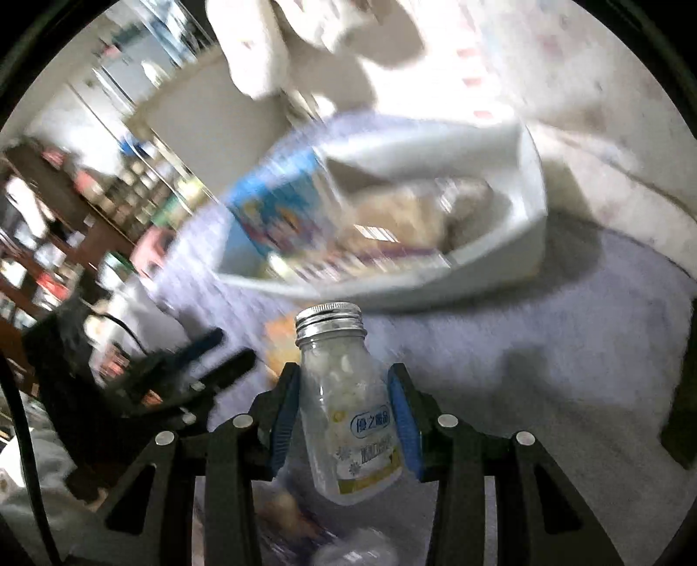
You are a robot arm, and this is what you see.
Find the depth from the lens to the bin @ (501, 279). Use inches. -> Depth: 7.5in.
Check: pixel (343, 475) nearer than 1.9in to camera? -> No.
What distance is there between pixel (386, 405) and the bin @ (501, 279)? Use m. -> About 0.150m apart.
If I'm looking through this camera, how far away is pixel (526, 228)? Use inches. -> Pixel (526, 228) sits about 5.8in away.
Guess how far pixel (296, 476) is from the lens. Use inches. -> Approximately 8.1in.
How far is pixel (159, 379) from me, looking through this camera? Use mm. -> About 157mm from the camera.
